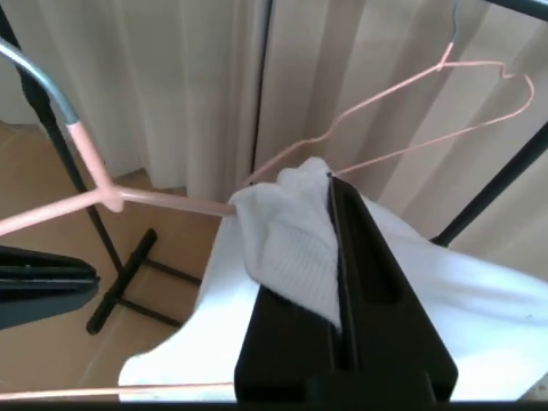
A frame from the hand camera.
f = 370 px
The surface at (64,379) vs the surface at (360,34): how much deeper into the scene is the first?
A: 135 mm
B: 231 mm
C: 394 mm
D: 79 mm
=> C: 394 mm
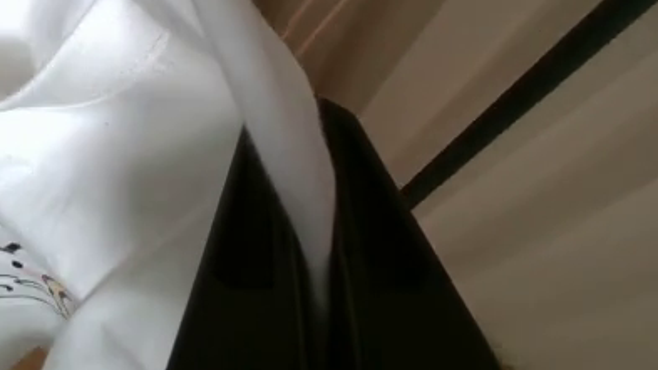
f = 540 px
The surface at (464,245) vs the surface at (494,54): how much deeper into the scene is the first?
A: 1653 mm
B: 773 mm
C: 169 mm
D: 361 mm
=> D: 361 mm
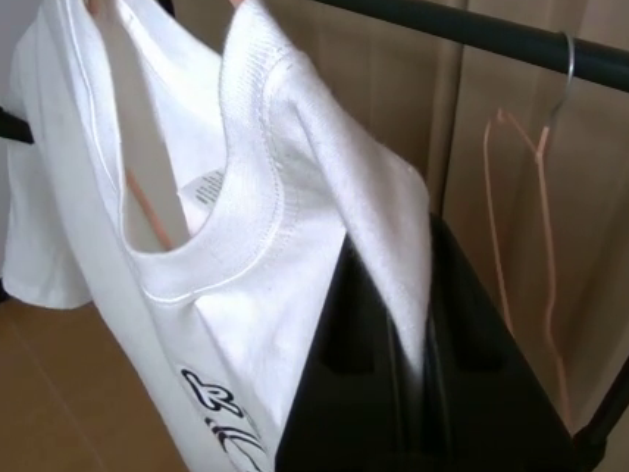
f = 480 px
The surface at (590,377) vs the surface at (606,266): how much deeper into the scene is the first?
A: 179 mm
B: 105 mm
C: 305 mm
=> A: 179 mm
